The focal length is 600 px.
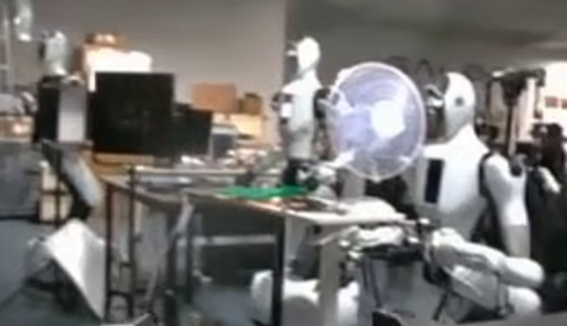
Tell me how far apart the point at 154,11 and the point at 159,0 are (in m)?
0.138

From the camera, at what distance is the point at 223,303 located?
11.452ft

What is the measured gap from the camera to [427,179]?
2.192 metres

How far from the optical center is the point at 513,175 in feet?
6.606

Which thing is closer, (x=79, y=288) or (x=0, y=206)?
(x=79, y=288)

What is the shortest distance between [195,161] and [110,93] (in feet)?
6.175

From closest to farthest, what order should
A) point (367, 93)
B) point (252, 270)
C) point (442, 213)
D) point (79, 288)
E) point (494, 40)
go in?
point (367, 93) < point (442, 213) < point (79, 288) < point (252, 270) < point (494, 40)

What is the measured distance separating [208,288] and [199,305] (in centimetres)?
36.4

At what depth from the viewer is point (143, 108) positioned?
2226 millimetres

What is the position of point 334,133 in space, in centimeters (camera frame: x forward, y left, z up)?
(181.6, -14.9, 8.6)

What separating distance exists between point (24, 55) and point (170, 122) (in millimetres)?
5081

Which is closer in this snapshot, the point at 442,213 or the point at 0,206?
the point at 442,213

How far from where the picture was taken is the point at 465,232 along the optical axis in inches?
83.60

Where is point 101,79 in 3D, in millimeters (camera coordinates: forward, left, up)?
(2238, 693, 316)

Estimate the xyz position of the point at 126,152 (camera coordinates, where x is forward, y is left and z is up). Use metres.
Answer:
(2.228, 0.594, 0.040)

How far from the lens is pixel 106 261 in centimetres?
316.4

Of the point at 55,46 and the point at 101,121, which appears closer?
the point at 101,121

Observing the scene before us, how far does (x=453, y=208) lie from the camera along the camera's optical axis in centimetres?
209.6

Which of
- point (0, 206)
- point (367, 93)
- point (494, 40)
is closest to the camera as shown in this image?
point (367, 93)

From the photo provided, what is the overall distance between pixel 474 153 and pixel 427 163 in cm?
16.9

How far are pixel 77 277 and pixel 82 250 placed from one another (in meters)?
0.241

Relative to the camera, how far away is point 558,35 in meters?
6.905

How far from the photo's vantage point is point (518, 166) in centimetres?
201.4
